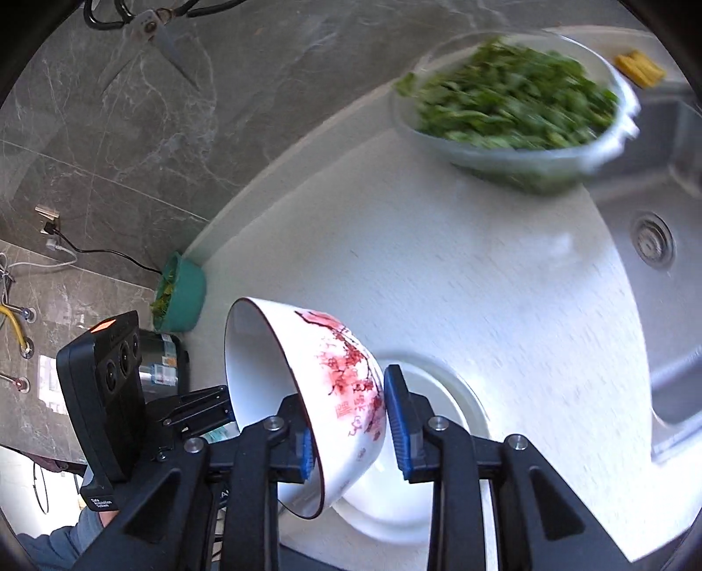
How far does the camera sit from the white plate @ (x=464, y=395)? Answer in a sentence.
It's roughly 20.4 centimetres from the lens.
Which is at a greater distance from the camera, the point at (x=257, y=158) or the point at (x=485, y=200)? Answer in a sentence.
The point at (x=257, y=158) is farther.
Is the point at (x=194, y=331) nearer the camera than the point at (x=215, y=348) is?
Nope
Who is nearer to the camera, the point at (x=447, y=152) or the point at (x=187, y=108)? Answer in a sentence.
The point at (x=447, y=152) is closer to the camera.
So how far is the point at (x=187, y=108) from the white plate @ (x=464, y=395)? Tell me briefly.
Roughly 44.6 centimetres.
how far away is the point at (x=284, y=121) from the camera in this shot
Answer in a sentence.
The camera is 29.6 centimetres from the point at (x=284, y=121).
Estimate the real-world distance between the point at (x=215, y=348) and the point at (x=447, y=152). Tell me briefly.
Somewhere around 51.2 centimetres.
